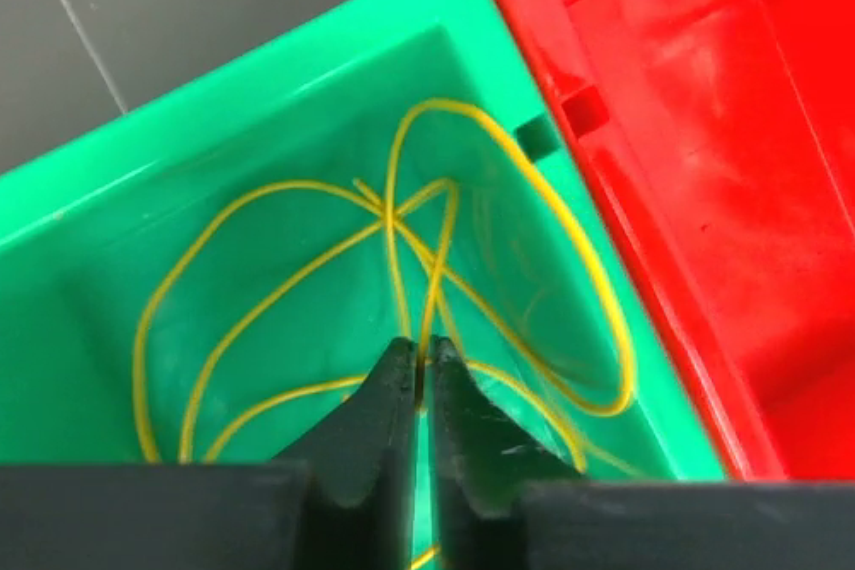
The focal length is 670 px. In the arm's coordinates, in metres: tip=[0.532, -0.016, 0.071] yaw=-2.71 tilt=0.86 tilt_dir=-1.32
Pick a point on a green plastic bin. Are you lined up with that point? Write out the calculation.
Green plastic bin: at (4, 301)
Spot straight below the gripper: (393, 332)
Error right in the picture ≈ -0.085 m
Error up in the picture ≈ 0.014 m
Picture right, in the arm's axes = (cos(yaw), sin(yaw)) = (cos(-2.71), sin(-2.71)) = (-0.908, -0.418)
Picture up, in the arm's axes = (-sin(yaw), cos(yaw)) = (0.418, -0.908)
Move = error right × picture right + error up × picture up = -0.085 × (-0.908, -0.418) + 0.014 × (0.418, -0.908) = (0.083, 0.023) m
Target = tip + move = (0.532, -0.016) + (0.083, 0.023) = (0.615, 0.007) m
Distance to move = √(0.083² + 0.023²) = 0.086 m
Lined up (within 0.02 m)? 0.086 ≥ 0.02, so no
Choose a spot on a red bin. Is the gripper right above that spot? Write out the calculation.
Red bin: at (732, 24)
Spot straight below the gripper: (393, 332)
Error right in the picture ≈ 0.105 m
Error up in the picture ≈ 0.092 m
Picture right, in the arm's axes = (cos(yaw), sin(yaw)) = (cos(-2.71), sin(-2.71)) = (-0.908, -0.418)
Picture up, in the arm's axes = (-sin(yaw), cos(yaw)) = (0.418, -0.908)
Move = error right × picture right + error up × picture up = 0.105 × (-0.908, -0.418) + 0.092 × (0.418, -0.908) = (-0.057, -0.127) m
Target = tip + move = (0.532, -0.016) + (-0.057, -0.127) = (0.475, -0.143) m
Distance to move = √((-0.057)² + (-0.127)²) = 0.139 m
Lined up (within 0.02 m)? 0.139 ≥ 0.02, so no
